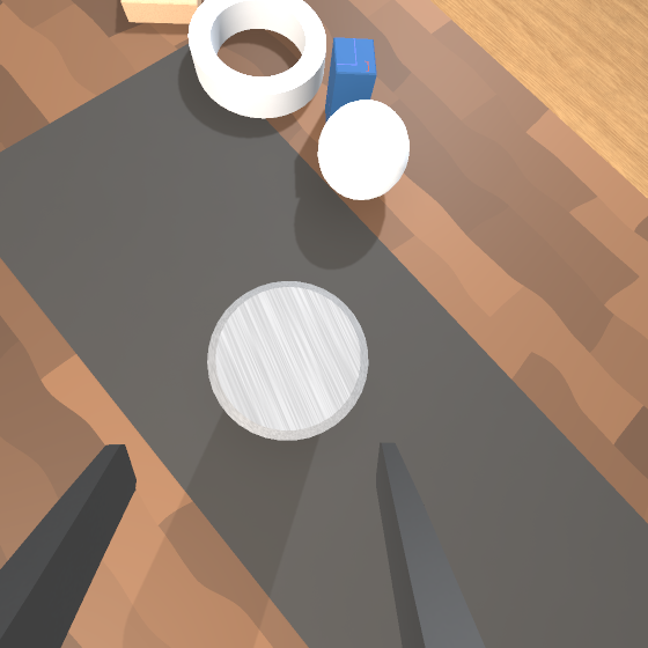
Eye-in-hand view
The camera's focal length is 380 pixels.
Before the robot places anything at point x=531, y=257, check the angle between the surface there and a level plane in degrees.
Approximately 0°
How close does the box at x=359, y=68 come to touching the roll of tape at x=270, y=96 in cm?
Approximately 1.4 centimeters
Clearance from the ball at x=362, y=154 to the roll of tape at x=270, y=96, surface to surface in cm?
Approximately 4.6 centimeters
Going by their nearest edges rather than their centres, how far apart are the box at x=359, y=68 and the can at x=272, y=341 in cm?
Approximately 17.0 centimeters
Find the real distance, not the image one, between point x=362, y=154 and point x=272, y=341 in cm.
Approximately 16.0 centimeters
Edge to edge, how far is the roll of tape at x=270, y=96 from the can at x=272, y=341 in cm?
Approximately 18.5 centimeters
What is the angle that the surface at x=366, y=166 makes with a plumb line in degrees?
Approximately 38°
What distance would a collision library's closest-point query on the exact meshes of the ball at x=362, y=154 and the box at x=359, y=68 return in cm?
Approximately 0.5 centimeters
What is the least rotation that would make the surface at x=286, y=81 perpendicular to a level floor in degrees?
Approximately 90°
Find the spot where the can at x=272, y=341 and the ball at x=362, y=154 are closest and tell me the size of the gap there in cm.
Approximately 10.5 centimeters
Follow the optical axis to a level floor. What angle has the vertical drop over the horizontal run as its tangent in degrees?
Approximately 76°
